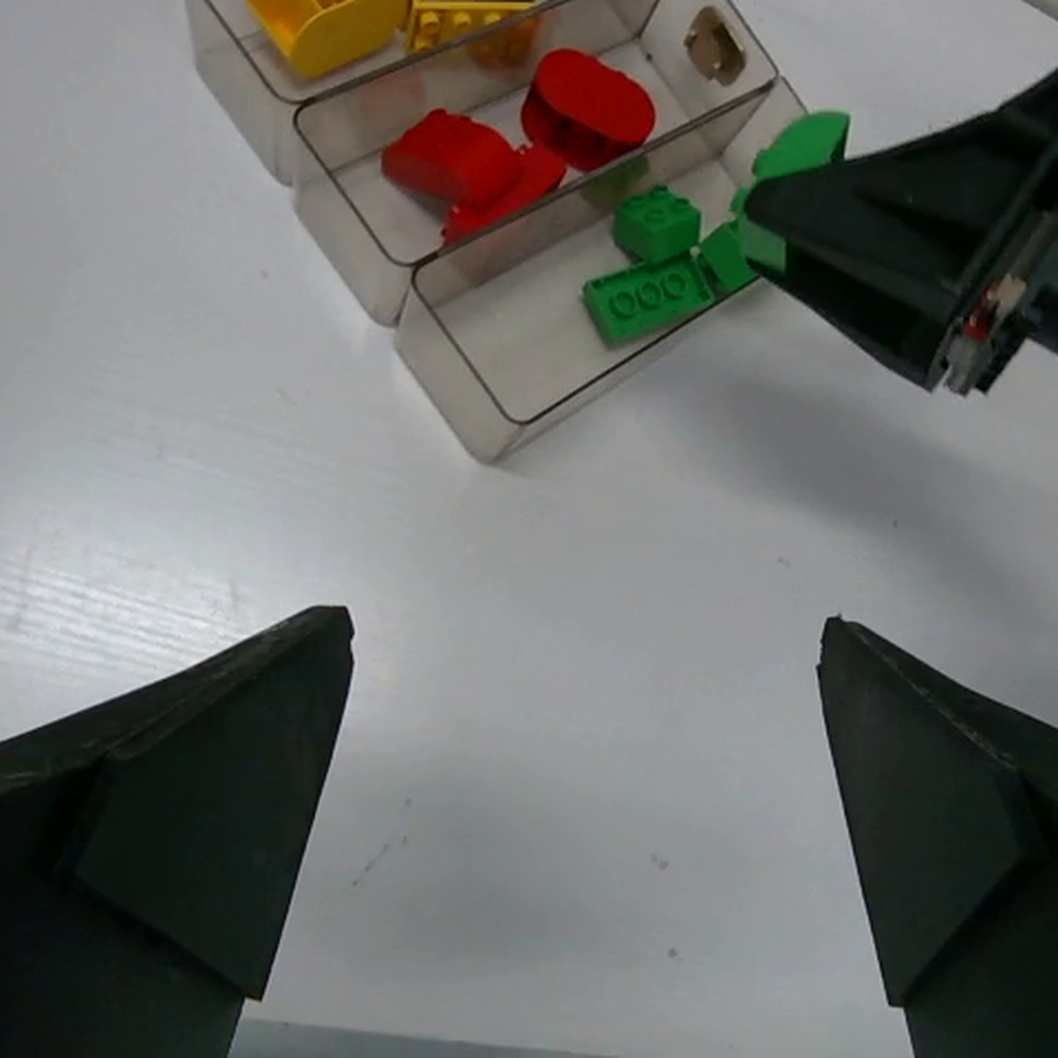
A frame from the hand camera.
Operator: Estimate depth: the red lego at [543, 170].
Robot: 40.5 centimeters
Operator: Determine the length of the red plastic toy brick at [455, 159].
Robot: 5.7 centimeters
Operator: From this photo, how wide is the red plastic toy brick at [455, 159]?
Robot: 3.7 centimeters
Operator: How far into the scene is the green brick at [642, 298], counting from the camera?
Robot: 43.2 centimeters
